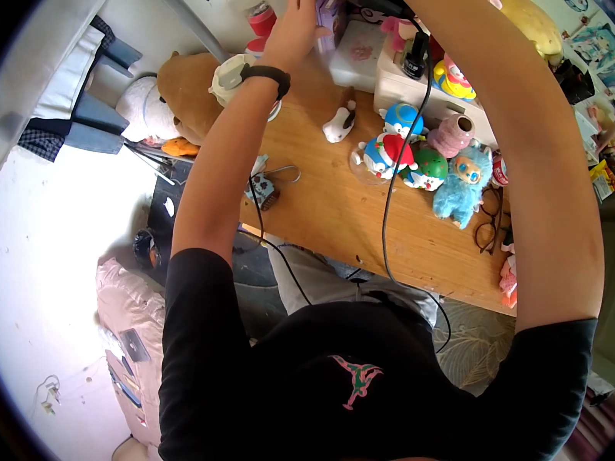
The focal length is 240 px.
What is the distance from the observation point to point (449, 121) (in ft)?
0.850

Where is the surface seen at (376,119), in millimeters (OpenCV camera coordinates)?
(134, -219, 418)

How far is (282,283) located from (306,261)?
92 millimetres

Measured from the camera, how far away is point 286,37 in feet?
0.829

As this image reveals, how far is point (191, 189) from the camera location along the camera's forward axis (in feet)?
0.796

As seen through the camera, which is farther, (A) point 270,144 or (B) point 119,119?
(B) point 119,119

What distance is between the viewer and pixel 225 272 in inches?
9.82

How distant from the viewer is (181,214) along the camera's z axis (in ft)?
0.783

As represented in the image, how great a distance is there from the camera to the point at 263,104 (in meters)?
0.277

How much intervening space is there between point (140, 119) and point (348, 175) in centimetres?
104.0

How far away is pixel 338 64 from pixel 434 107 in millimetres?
197

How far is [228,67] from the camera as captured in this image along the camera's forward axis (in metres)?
0.318

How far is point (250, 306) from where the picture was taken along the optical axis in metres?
1.289

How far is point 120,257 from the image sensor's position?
3.616ft

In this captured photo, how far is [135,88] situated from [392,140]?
1.177 meters

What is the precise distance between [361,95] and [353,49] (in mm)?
98

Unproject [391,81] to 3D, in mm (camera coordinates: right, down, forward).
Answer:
(118, -217, 278)

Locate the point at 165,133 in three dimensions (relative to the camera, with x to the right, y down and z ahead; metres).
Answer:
(-0.707, -0.463, 0.941)

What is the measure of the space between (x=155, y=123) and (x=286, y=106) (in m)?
0.770
